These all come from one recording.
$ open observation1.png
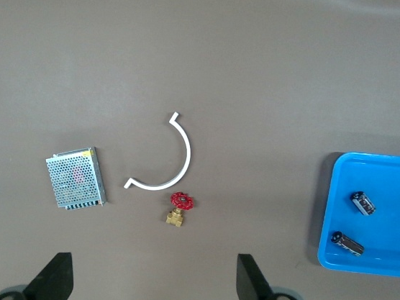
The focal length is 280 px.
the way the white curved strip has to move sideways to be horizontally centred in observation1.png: right.
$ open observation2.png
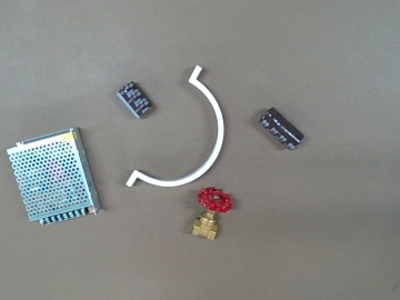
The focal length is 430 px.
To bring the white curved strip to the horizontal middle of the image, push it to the right.
